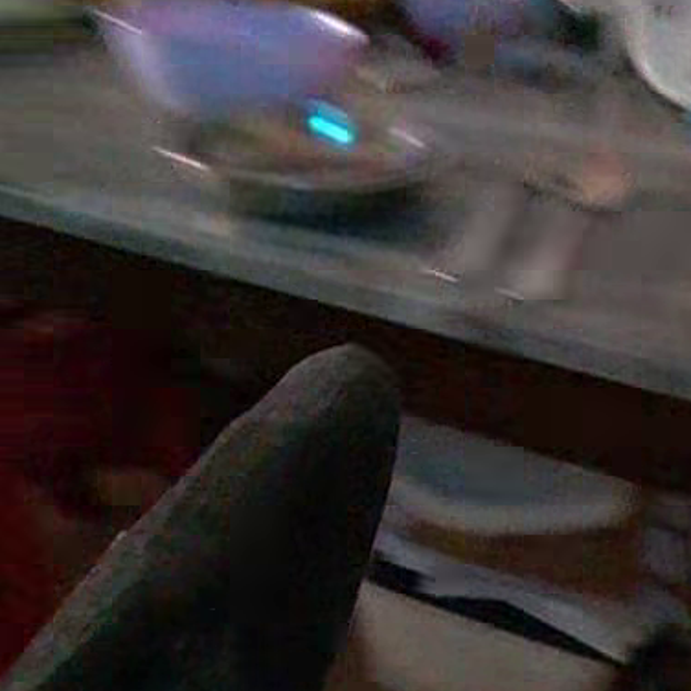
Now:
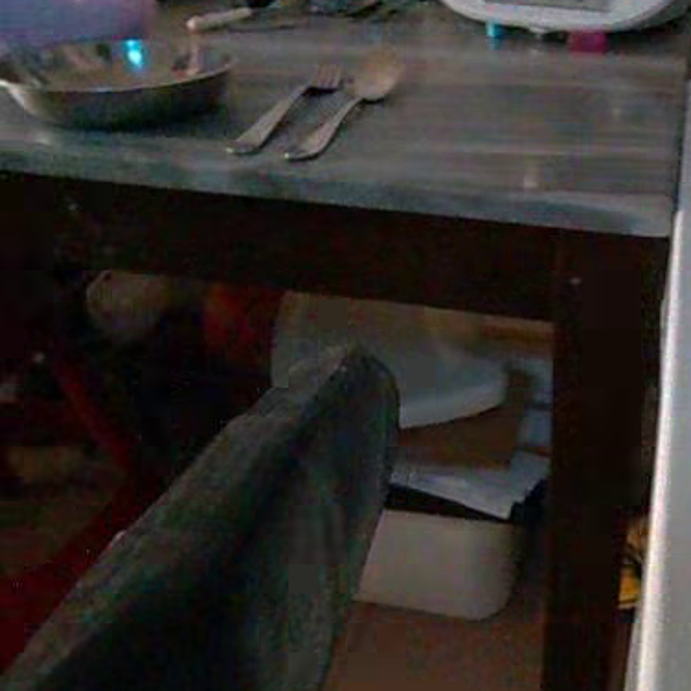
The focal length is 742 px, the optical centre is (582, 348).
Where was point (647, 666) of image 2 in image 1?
out of view
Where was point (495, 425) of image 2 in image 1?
[621, 552]
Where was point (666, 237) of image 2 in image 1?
out of view
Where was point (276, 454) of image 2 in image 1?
on the gripper
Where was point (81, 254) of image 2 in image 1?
[230, 361]
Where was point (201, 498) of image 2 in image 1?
on the gripper
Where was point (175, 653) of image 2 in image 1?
on the gripper
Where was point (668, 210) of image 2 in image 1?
out of view
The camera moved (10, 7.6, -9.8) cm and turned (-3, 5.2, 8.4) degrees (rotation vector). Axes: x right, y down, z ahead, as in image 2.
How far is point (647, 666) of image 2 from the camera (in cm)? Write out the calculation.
In image 1: out of view, so can't triangulate
Estimated depth ≈ 14.7 cm
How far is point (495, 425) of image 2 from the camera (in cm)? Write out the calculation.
In image 1: (621, 552)
Lens distortion: small
With the camera's turn undone = (621, 552) rotated by (3, -5.2, -8.4) degrees = (580, 508)
Disparity in x = 580 - 495 = 85 px
Pixels from centre = 580 - 582 = -2 px
Depth = (focal length * move right - pixels from centre * move ahead) / disparity = (742 * 10 - (-2) * (-9.8)) / 85 = (7420 - 19.6) / 85 = 7400.4 / 85 = 87.1 cm
